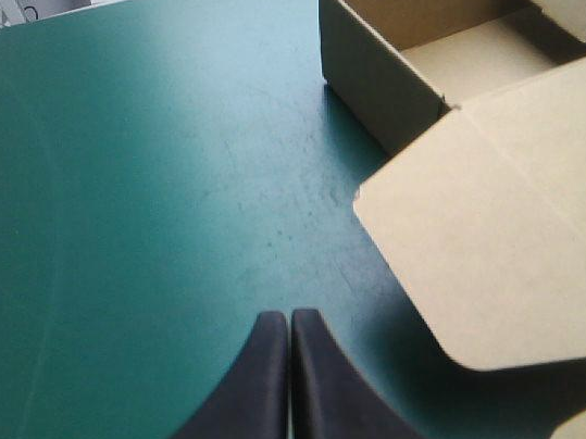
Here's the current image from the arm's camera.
Is the separation between pixel (x=299, y=209) and the camera under 20 cm?
a: Yes
b: No
b
Kindly provide the distance between pixel (x=190, y=33) and pixel (x=146, y=112).
a: 29 cm
b: 14 cm
b
How far is pixel (x=146, y=112) from me, looking through this camera?
a: 53 cm
b: 92 cm
c: 31 cm
a
Find the distance between pixel (x=213, y=258) and the camera.
a: 167 cm
b: 42 cm
c: 83 cm
d: 21 cm
b
